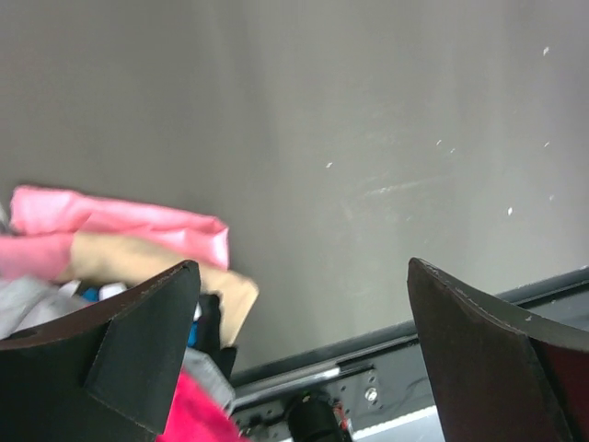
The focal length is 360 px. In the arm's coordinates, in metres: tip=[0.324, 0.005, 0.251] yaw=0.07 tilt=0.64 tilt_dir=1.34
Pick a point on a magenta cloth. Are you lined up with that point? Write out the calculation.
Magenta cloth: at (195, 419)
Spot straight below the gripper: (255, 182)
Error right in the image ≈ -0.063 m
Error up in the image ≈ -0.160 m
Image right, in the arm's axes = (cos(yaw), sin(yaw)) = (cos(0.07), sin(0.07)) = (0.998, 0.070)
Image up, in the arm's axes = (-sin(yaw), cos(yaw)) = (-0.070, 0.998)
Move = error right * image right + error up * image up = -0.063 * (0.998, 0.070) + (-0.160) * (-0.070, 0.998) = (-0.052, -0.164) m
Target = tip + move = (0.324, 0.005) + (-0.052, -0.164) = (0.272, -0.159) m
Length of the move = sqrt((-0.052)^2 + (-0.164)^2) = 0.172 m
Lined up (within 0.02 m)? 0.172 >= 0.02, so no
